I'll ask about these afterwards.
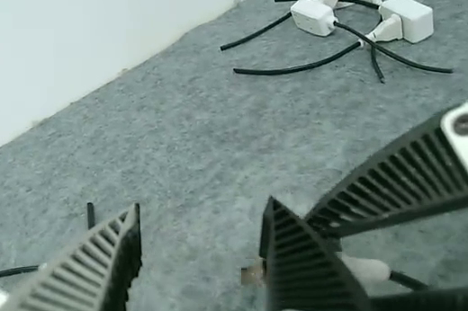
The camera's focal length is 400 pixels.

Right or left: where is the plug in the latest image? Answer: right
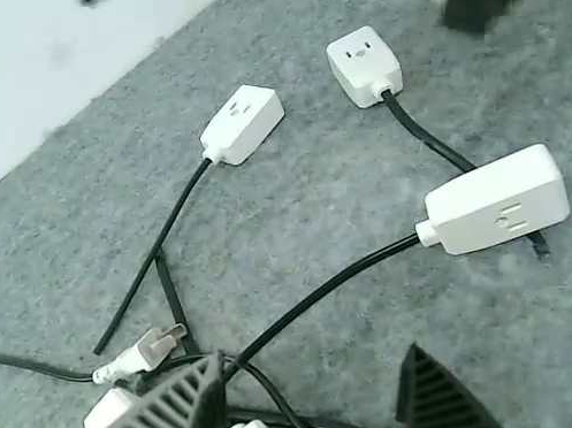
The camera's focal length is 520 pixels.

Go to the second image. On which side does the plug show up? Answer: right
